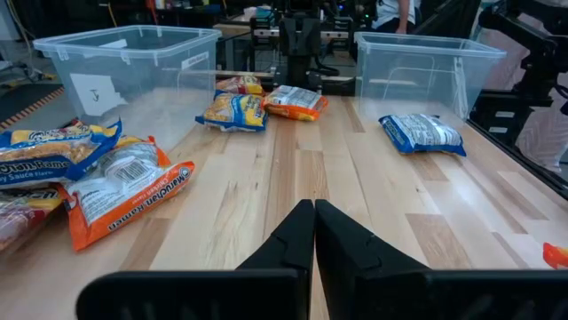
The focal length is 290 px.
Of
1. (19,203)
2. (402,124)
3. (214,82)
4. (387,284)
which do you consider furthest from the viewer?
(214,82)

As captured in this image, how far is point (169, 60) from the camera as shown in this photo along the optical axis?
0.427 m

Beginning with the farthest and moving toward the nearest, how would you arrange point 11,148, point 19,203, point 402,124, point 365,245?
1. point 402,124
2. point 11,148
3. point 19,203
4. point 365,245

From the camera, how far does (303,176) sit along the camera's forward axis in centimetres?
41.6

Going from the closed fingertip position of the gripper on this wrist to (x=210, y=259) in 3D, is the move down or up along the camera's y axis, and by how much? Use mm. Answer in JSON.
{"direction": "down", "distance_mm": 76}

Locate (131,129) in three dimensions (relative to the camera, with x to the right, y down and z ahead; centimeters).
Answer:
(-24.9, -5.3, 45.9)

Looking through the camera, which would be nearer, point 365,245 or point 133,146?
point 365,245

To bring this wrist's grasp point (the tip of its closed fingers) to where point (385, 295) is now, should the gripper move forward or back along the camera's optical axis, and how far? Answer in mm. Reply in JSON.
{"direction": "back", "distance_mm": 62}

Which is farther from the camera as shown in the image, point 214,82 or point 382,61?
point 214,82

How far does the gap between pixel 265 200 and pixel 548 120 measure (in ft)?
10.011

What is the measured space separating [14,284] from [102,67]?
28.4 centimetres

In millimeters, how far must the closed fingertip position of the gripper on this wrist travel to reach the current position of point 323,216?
21

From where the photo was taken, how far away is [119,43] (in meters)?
0.558

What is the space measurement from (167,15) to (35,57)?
2.272m

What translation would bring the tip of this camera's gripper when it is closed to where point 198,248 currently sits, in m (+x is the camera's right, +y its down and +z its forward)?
(-0.100, 0.068, 0.182)

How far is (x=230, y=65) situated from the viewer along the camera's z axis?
2387 mm

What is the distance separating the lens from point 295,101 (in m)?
0.570

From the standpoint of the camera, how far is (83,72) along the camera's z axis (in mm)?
403

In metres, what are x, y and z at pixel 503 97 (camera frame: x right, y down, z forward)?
(0.565, -0.170, 0.741)

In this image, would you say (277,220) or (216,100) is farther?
(216,100)

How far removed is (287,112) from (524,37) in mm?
657

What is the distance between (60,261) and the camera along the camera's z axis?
268 mm

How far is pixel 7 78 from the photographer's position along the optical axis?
11.789 ft

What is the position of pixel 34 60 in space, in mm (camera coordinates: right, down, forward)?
(-4045, -1639, 4547)

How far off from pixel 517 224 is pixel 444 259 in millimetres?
131

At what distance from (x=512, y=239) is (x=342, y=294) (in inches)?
13.91

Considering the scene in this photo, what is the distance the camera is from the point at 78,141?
1.025ft
